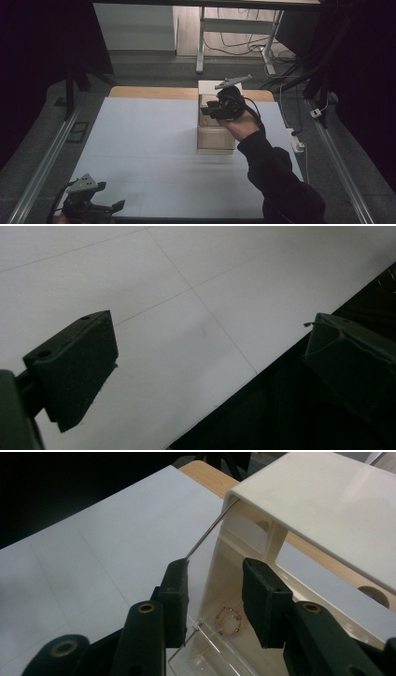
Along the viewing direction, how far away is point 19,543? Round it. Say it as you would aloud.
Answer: forty-three centimetres
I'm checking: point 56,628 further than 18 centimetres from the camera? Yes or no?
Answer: yes
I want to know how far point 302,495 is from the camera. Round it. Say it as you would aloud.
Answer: nine centimetres
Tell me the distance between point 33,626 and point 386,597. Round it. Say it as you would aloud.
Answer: fifty-seven centimetres
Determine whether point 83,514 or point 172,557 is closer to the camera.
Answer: point 172,557
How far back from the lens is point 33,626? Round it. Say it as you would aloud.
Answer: thirty-three centimetres
